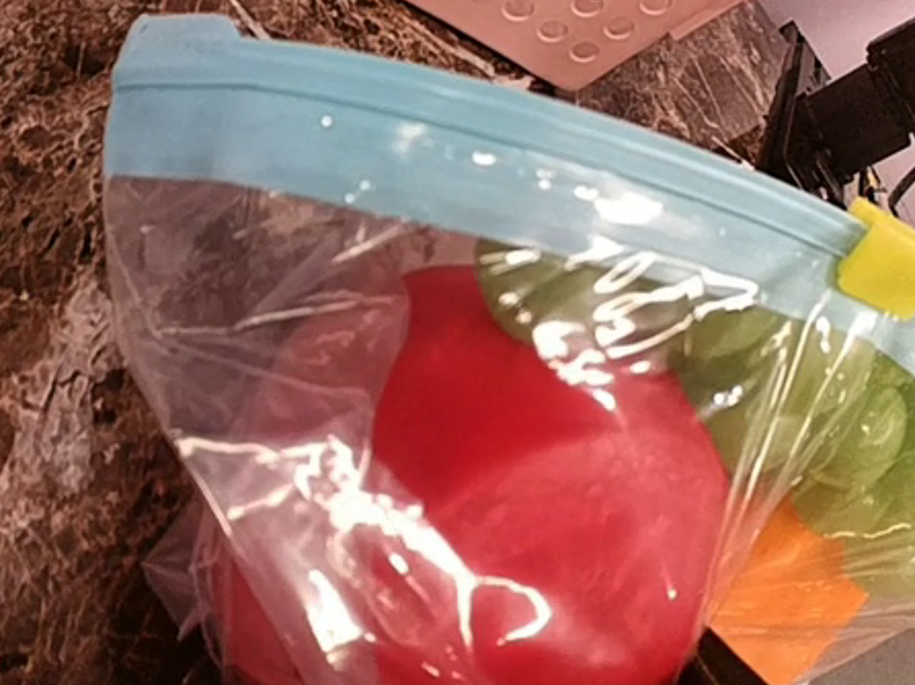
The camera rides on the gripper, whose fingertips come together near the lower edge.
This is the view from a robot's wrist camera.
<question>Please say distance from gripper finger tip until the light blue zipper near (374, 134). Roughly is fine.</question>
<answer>8 centimeters away.</answer>
